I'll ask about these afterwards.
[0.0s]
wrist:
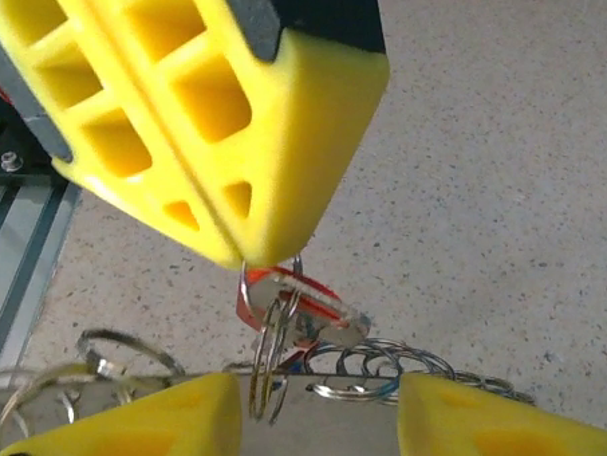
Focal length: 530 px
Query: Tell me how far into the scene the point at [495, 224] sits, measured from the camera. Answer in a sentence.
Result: The range from the camera to the point at [495, 224] is 34.7 centimeters.
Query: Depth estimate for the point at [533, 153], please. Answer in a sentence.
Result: From where the picture was taken, the point at [533, 153] is about 39.5 centimeters away.
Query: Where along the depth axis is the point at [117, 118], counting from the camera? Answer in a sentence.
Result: The estimated depth of the point at [117, 118] from the camera is 8.3 centimeters.
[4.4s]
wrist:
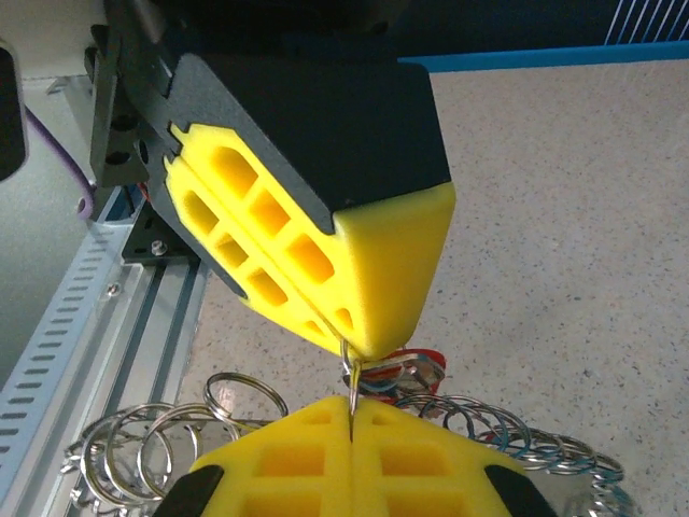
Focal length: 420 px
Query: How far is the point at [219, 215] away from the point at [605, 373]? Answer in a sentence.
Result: The estimated distance from the point at [605, 373] to the point at [219, 215] is 29.2 centimeters.
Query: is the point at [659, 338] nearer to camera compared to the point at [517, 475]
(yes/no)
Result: no
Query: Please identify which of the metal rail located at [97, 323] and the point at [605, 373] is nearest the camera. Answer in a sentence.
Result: For the metal rail located at [97, 323] versus the point at [605, 373], closer to the camera is the point at [605, 373].
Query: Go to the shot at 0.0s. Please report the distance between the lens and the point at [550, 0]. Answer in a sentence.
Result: From where the picture was taken, the point at [550, 0] is about 55.7 centimeters away.
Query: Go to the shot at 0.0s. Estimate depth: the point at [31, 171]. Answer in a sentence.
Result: The camera is separated from the point at [31, 171] by 34.1 centimeters.
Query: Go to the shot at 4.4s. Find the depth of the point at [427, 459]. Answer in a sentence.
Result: The distance between the lens and the point at [427, 459] is 7.2 centimeters.
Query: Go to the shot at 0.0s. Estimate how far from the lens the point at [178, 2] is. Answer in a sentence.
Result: Measured from the camera, the point at [178, 2] is 7.0 centimeters away.
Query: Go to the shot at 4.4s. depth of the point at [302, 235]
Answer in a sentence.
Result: Relative to the camera, the point at [302, 235] sits at a depth of 8.3 centimeters.
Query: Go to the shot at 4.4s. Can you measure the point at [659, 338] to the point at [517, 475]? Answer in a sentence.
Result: The vector from the point at [659, 338] to the point at [517, 475] has a length of 31.1 centimeters.
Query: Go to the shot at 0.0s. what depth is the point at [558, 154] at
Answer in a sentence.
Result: The camera is separated from the point at [558, 154] by 39.5 centimeters.
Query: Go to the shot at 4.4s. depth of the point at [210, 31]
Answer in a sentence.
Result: Measured from the camera, the point at [210, 31] is 7.8 centimeters away.
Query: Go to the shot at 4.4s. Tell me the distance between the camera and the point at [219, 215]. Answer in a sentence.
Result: The point at [219, 215] sits 9.2 centimeters from the camera.
